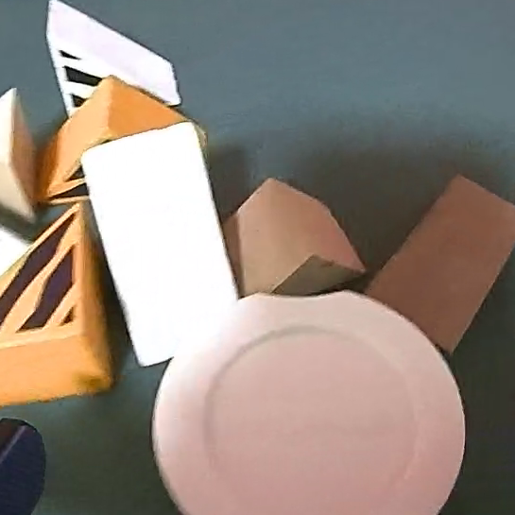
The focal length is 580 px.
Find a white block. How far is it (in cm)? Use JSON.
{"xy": [161, 240], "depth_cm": 14.6}
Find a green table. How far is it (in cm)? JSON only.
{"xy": [378, 42], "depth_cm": 25.0}
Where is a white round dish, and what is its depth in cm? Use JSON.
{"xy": [311, 429], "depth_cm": 12.0}
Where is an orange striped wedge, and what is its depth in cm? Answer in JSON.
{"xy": [27, 345], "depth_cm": 11.8}
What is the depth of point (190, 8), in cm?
26.3
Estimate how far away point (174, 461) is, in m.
0.111
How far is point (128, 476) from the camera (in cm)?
12.9
